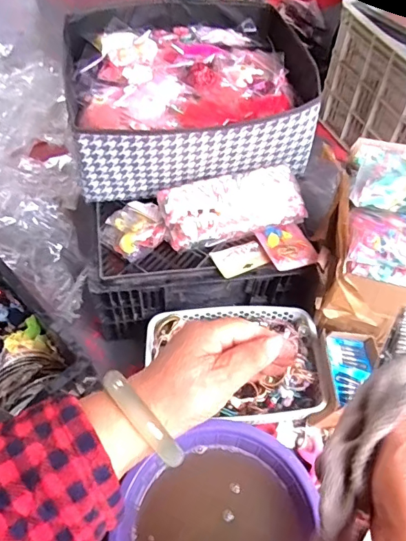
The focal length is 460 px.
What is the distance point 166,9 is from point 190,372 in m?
0.842

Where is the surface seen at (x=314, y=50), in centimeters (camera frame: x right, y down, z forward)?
(35.4, -69.4, 148.5)

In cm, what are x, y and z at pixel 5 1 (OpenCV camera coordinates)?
(-68.3, -93.0, 165.3)

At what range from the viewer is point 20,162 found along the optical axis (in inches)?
41.19

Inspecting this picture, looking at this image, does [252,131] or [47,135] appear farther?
[47,135]

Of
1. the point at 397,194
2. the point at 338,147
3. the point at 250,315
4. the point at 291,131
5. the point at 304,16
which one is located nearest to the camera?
the point at 397,194

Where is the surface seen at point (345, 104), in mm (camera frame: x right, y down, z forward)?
(371, -431, 1219)

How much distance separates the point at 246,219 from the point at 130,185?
209 millimetres

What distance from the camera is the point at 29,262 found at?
93.7cm

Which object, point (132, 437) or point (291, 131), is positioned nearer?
point (132, 437)

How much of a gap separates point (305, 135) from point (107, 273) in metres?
0.406

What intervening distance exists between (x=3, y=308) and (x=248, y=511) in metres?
0.657

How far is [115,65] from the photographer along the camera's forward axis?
79.3cm

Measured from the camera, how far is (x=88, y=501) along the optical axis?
0.862ft

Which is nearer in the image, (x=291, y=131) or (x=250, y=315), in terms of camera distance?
(x=291, y=131)

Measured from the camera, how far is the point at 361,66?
3.563 ft

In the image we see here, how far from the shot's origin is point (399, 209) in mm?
690

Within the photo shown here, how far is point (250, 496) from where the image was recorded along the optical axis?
3.189ft

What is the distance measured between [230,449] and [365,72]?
886 millimetres

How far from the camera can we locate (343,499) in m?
0.290

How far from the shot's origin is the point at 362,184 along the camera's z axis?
709mm

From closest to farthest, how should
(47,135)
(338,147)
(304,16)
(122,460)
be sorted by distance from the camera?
(122,460)
(47,135)
(338,147)
(304,16)

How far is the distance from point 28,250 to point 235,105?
509 millimetres
